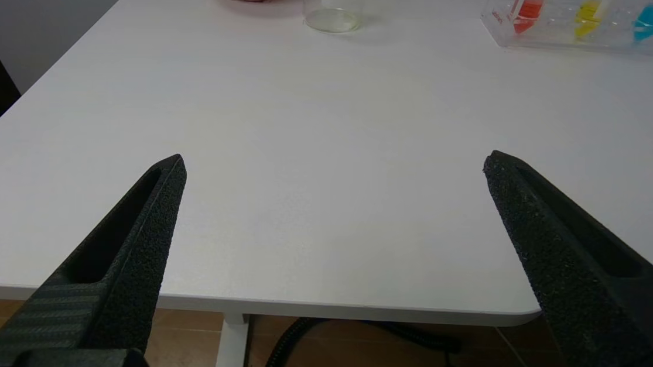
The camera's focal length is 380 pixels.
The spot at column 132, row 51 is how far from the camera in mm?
about 395 millimeters
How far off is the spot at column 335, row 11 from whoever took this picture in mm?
about 465 millimeters
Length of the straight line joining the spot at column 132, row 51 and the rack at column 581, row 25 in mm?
about 520 millimeters
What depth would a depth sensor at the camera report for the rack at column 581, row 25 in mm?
about 460 millimeters
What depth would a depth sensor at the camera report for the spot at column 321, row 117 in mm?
about 340 millimeters
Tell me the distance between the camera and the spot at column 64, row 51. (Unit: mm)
about 766 millimeters
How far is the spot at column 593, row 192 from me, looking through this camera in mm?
about 300 millimeters
